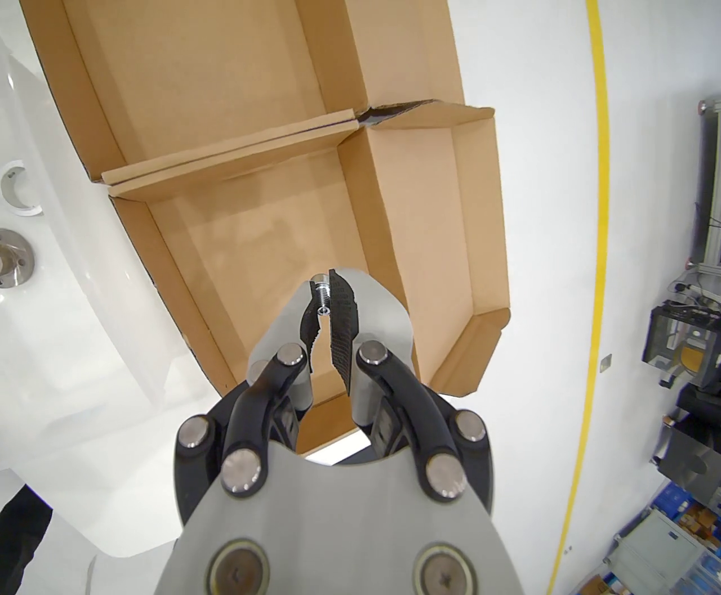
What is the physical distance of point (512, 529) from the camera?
87.09 inches

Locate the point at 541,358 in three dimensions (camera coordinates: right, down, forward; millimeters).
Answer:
(1183, 433, 1607)

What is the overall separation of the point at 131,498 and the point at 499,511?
8.872 feet

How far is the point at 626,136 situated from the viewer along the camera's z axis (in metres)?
1.31

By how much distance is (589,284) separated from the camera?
1.54 m

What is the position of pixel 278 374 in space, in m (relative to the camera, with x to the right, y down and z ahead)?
(-0.021, 0.026, 0.083)

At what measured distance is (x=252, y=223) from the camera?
29.1 cm

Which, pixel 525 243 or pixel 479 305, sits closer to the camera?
pixel 479 305

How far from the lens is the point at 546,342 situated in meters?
1.57

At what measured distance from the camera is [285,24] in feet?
0.82

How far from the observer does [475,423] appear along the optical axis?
0.07 meters

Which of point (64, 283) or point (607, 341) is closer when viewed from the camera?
point (64, 283)

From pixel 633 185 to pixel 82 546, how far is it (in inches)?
97.57

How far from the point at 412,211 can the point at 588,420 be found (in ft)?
9.03

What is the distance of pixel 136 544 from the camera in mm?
358

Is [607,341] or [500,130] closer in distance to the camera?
[500,130]

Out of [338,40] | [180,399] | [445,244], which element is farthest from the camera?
[445,244]

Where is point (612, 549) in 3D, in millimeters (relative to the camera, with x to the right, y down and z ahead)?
(4079, 4004, 3538)

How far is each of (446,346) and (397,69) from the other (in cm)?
33.9

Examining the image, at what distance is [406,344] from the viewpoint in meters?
0.10

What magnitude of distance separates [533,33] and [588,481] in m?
3.57

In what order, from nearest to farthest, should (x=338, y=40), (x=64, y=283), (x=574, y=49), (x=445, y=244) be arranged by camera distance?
1. (x=338, y=40)
2. (x=64, y=283)
3. (x=445, y=244)
4. (x=574, y=49)

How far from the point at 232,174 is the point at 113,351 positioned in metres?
0.23
